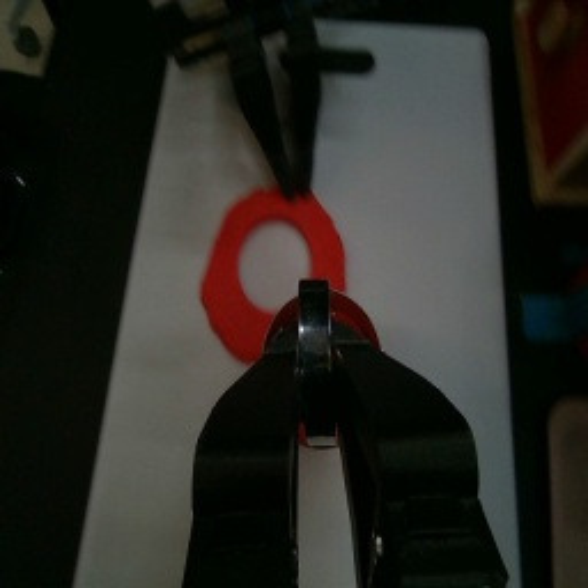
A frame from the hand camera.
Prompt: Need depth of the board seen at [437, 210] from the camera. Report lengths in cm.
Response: Approx. 27.4 cm

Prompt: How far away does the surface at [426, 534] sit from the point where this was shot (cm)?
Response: Approx. 6.7 cm

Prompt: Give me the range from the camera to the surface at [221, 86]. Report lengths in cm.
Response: Approx. 30.7 cm

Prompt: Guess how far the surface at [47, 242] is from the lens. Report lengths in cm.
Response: Approx. 27.0 cm

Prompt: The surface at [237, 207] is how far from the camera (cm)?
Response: Approx. 27.4 cm

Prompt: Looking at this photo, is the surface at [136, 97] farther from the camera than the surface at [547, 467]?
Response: Yes

